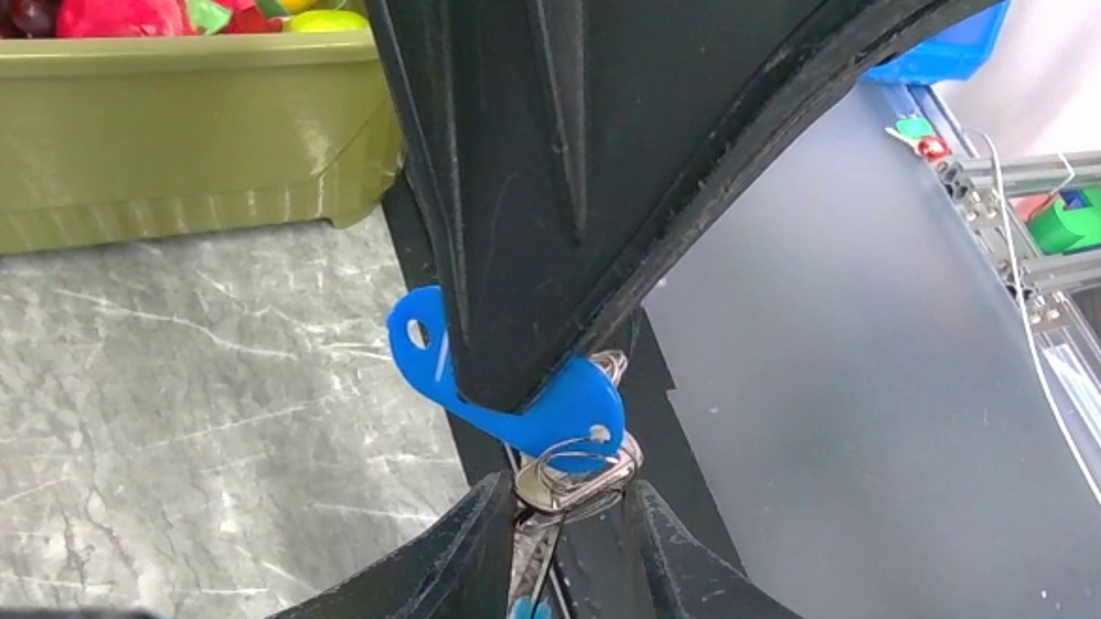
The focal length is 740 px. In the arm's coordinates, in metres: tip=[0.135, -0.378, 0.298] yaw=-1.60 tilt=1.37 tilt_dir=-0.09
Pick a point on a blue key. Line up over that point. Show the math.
Blue key: pixel (584, 407)
Spot straight below the gripper: (566, 494)
Gap right in the picture ≈ -0.002 m
Gap up in the picture ≈ 0.008 m
Picture right, in the arm's axes = (cos(yaw), sin(yaw)) = (cos(-1.60), sin(-1.60)) = (-0.029, -1.000)
Picture up, in the arm's axes = (-sin(yaw), cos(yaw)) = (1.000, -0.029)
Move = gap right × picture right + gap up × picture up = -0.002 × (-0.029, -1.000) + 0.008 × (1.000, -0.029) = (0.008, 0.002) m
New position = tip + move = (0.135, -0.378) + (0.008, 0.002) = (0.143, -0.376) m
Length of the move = √(0.008² + 0.002²) = 0.008 m
Lined up already (within 0.02 m)? 0.008 < 0.02, so yes
